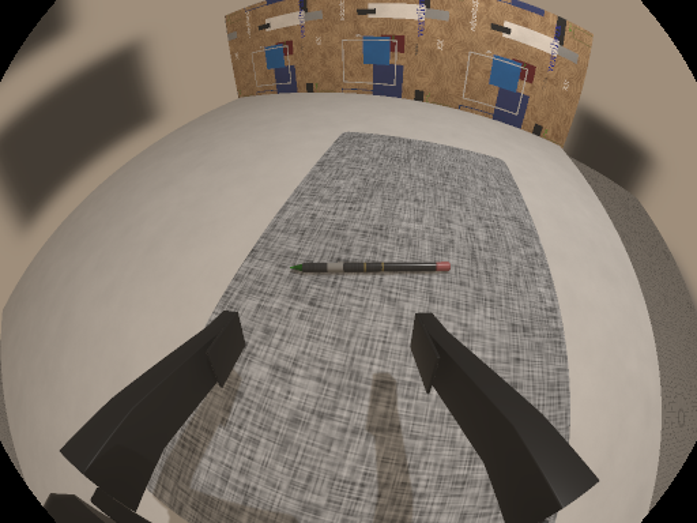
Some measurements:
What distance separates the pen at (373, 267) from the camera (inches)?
I'd say 7.4 inches.
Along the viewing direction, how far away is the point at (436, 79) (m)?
The depth is 0.519 meters.
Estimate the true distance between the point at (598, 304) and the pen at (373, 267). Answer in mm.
They're about 251 millimeters apart.
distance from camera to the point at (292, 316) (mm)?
169 millimeters from the camera.
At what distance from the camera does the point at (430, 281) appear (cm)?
It's roughly 18.5 centimeters from the lens.
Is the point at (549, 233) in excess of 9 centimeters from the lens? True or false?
true
